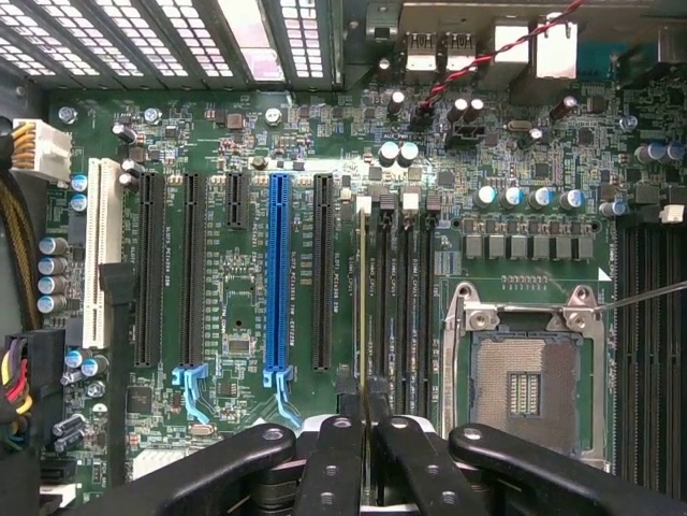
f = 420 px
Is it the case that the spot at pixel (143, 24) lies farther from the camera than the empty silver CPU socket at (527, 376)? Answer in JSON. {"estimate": false}
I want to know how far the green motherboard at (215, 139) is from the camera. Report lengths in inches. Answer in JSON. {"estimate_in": 8.0}
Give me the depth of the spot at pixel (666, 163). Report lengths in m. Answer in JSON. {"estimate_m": 0.202}
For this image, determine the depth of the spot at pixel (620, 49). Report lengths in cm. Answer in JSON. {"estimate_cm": 19.3}
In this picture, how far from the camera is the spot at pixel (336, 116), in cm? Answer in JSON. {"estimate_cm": 20.3}
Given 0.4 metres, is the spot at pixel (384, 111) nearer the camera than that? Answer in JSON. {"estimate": true}
